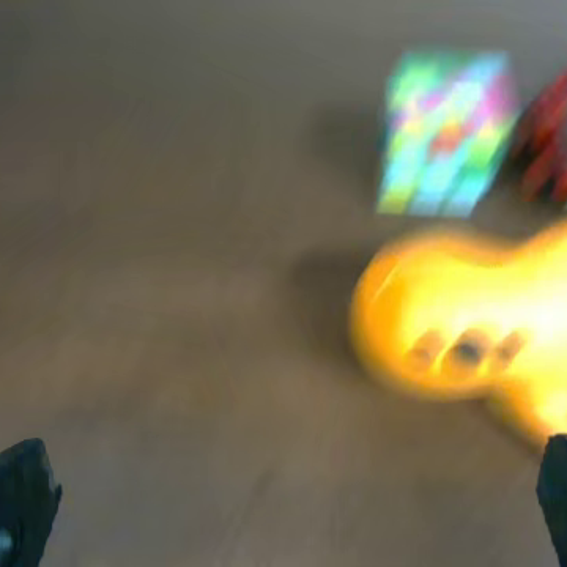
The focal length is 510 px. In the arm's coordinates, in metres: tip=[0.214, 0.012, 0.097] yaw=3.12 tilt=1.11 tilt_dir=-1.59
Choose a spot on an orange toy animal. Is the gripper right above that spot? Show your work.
Orange toy animal: at (564, 325)
Where the gripper would land: (294, 565)
Offset right in the picture ≈ 0.097 m
Offset up in the picture ≈ 0.070 m
Picture right, in the arm's axes = (cos(yaw), sin(yaw)) = (cos(3.12), sin(3.12)) = (-1.000, 0.022)
Picture up, in the arm's axes = (-sin(yaw), cos(yaw)) = (-0.022, -1.000)
Move = offset right × picture right + offset up × picture up = 0.097 × (-1.000, 0.022) + 0.070 × (-0.022, -1.000) = (-0.099, -0.068) m
New position = tip + move = (0.214, 0.012) + (-0.099, -0.068) = (0.115, -0.056) m
Length of the move = √((-0.099)² + (-0.068)²) = 0.120 m
Lined up (within 0.02 m)? 0.120 ≥ 0.02, so no
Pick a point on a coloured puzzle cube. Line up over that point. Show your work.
Coloured puzzle cube: at (452, 103)
Where the gripper would land: (294, 565)
Offset right in the picture ≈ 0.079 m
Offset up in the picture ≈ 0.206 m
Picture right, in the arm's axes = (cos(yaw), sin(yaw)) = (cos(3.12), sin(3.12)) = (-1.000, 0.022)
Picture up, in the arm's axes = (-sin(yaw), cos(yaw)) = (-0.022, -1.000)
Move = offset right × picture right + offset up × picture up = 0.079 × (-1.000, 0.022) + 0.206 × (-0.022, -1.000) = (-0.084, -0.204) m
New position = tip + move = (0.214, 0.012) + (-0.084, -0.204) = (0.130, -0.192) m
Length of the move = √((-0.084)² + (-0.204)²) = 0.221 m
Lined up before the move (within 0.02 m)? 0.221 ≥ 0.02, so no
